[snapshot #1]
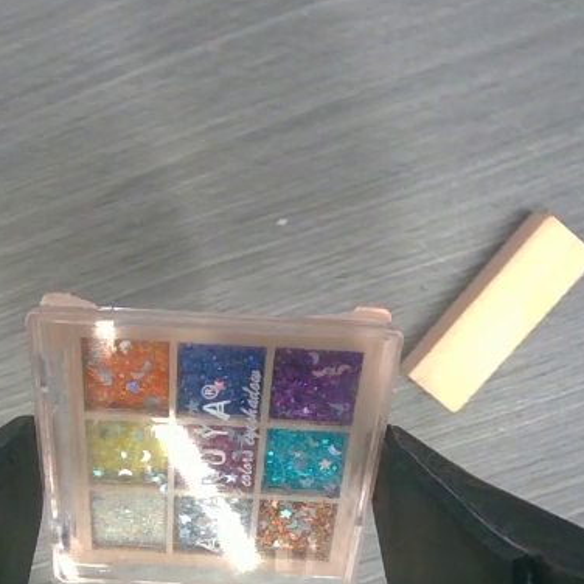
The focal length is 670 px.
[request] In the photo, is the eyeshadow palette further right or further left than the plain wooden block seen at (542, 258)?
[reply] left
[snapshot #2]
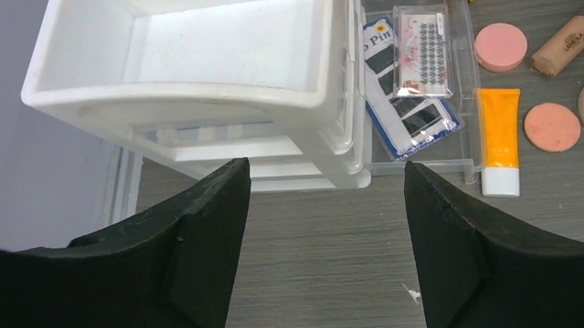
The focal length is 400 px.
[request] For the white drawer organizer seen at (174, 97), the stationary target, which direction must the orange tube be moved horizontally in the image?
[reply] left
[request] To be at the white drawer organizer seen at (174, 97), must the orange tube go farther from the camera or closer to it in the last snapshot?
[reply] closer
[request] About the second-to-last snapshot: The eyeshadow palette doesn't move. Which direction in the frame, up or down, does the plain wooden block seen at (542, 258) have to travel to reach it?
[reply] down
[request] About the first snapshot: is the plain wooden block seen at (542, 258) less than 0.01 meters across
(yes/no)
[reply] no
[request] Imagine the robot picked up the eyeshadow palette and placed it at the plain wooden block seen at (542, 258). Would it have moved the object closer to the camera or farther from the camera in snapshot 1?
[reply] farther
